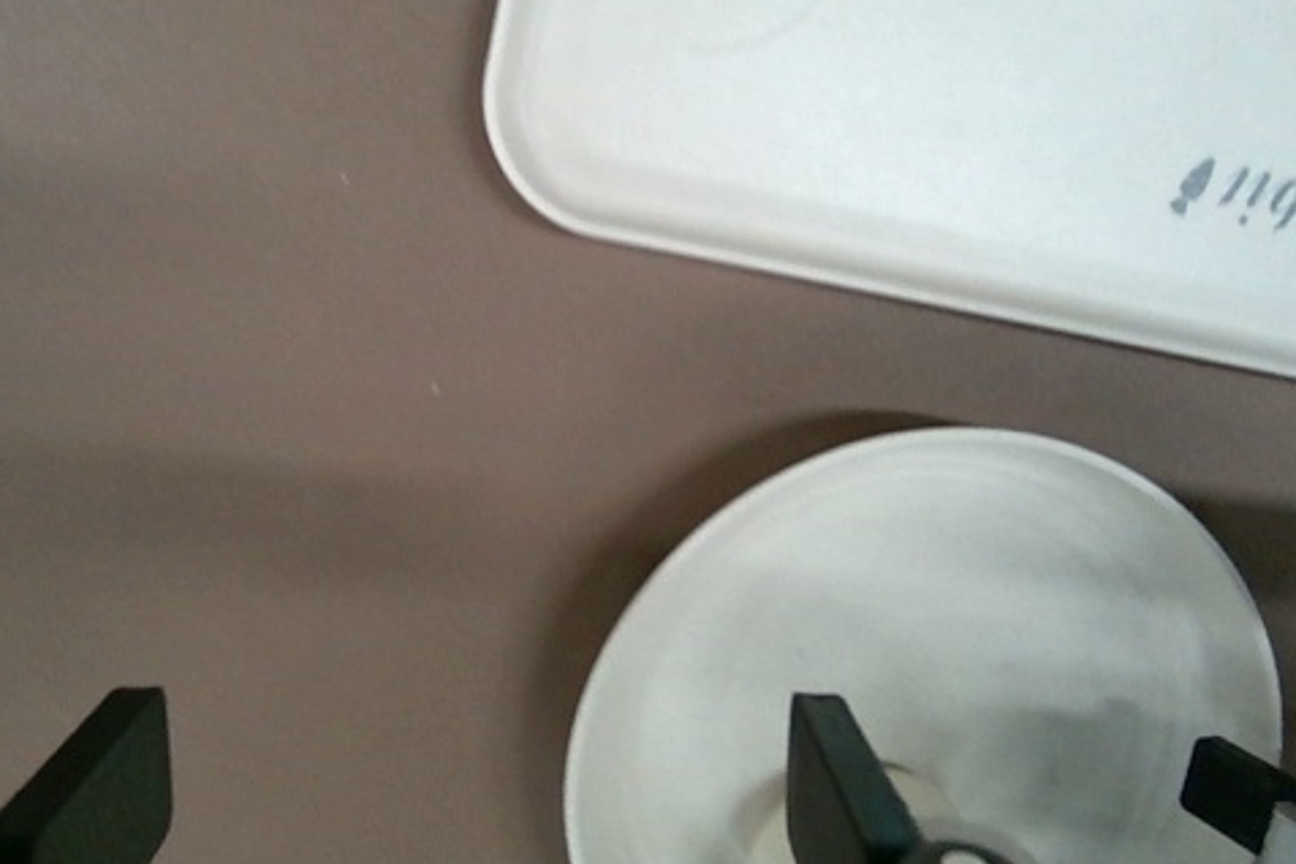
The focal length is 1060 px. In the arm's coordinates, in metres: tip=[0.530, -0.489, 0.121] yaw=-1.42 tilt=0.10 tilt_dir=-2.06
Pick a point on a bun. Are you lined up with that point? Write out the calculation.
Bun: pixel (762, 857)
Where the gripper would land: (469, 518)
Offset right in the picture: about 0.081 m
Offset up in the picture: about -0.104 m
Picture right, in the arm's axes = (cos(yaw), sin(yaw)) = (cos(-1.42), sin(-1.42)) = (0.150, -0.989)
Picture up, in the arm's axes = (-sin(yaw), cos(yaw)) = (0.989, 0.150)
Move = offset right * picture right + offset up * picture up = 0.081 * (0.150, -0.989) + (-0.104) * (0.989, 0.150) = (-0.091, -0.096) m
Target = tip + move = (0.530, -0.489) + (-0.091, -0.096) = (0.439, -0.585) m
Distance to move = sqrt((-0.091)^2 + (-0.096)^2) = 0.132 m
Lined up (within 0.02 m)? 0.132 >= 0.02, so no
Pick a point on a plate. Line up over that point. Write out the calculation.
Plate: pixel (946, 607)
Where the gripper would land: (469, 518)
Offset right in the picture: about 0.133 m
Offset up in the picture: about -0.029 m
Picture right, in the arm's axes = (cos(yaw), sin(yaw)) = (cos(-1.42), sin(-1.42)) = (0.150, -0.989)
Picture up, in the arm's axes = (-sin(yaw), cos(yaw)) = (0.989, 0.150)
Move = offset right * picture right + offset up * picture up = 0.133 * (0.150, -0.989) + (-0.029) * (0.989, 0.150) = (-0.009, -0.136) m
Target = tip + move = (0.530, -0.489) + (-0.009, -0.136) = (0.521, -0.625) m
Distance to move = sqrt((-0.009)^2 + (-0.136)^2) = 0.136 m
Lined up already (within 0.02 m)? 0.136 >= 0.02, so no
